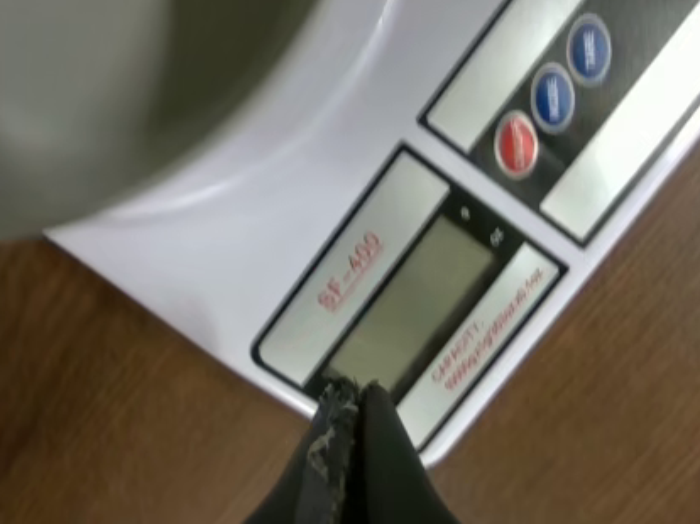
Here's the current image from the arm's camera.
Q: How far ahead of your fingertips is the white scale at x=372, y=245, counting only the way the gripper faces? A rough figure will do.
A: About 2 inches
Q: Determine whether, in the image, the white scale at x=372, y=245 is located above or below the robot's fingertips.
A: Above
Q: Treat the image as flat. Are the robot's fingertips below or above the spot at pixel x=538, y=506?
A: Above
